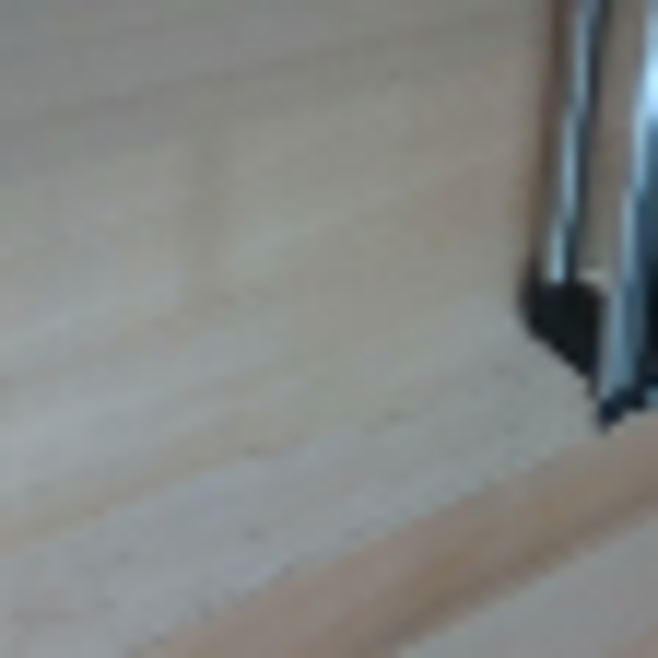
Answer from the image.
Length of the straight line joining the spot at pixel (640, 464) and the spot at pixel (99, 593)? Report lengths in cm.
The direct distance between the spot at pixel (640, 464) and the spot at pixel (99, 593) works out to 22 centimeters.

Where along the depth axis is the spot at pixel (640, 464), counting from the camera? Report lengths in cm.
The camera sees the spot at pixel (640, 464) at a depth of 52 centimeters.

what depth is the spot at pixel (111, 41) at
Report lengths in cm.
The spot at pixel (111, 41) is at a depth of 34 centimeters.

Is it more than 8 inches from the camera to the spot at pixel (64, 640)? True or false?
true

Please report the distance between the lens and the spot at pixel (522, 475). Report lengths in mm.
The camera is separated from the spot at pixel (522, 475) by 484 millimeters.

